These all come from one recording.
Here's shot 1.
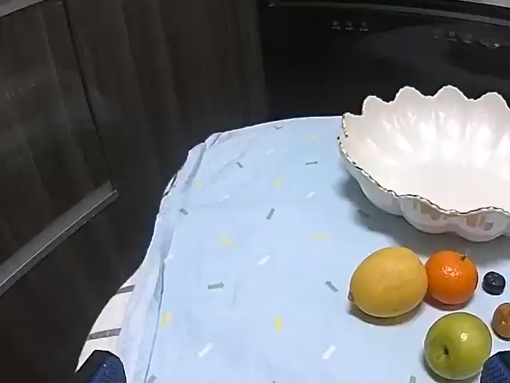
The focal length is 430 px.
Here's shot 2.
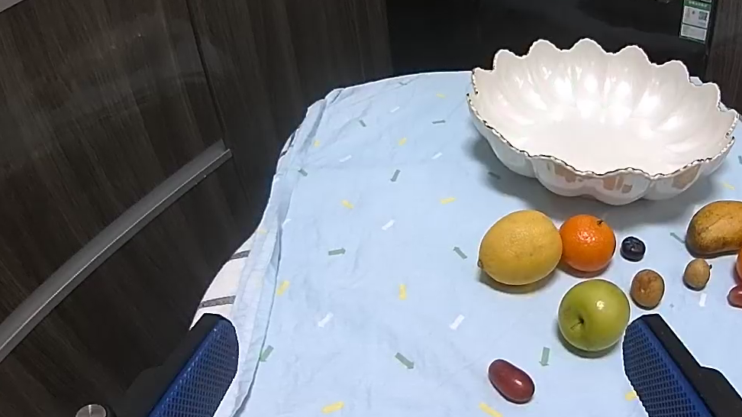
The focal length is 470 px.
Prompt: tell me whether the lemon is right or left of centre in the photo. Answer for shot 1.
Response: right

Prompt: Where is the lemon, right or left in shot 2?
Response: right

